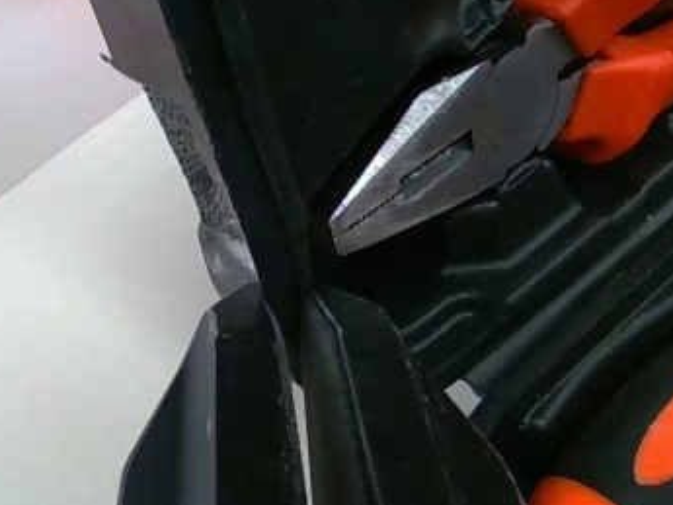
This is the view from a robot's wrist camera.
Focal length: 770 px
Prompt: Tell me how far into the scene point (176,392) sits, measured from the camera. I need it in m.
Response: 0.072m

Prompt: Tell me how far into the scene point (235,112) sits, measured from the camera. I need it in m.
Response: 0.083m

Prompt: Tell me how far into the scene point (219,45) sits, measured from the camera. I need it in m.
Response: 0.079m

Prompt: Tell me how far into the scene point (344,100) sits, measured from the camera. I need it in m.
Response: 0.102m

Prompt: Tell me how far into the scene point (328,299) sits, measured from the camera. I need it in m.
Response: 0.094m

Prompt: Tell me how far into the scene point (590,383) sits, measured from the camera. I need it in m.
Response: 0.121m

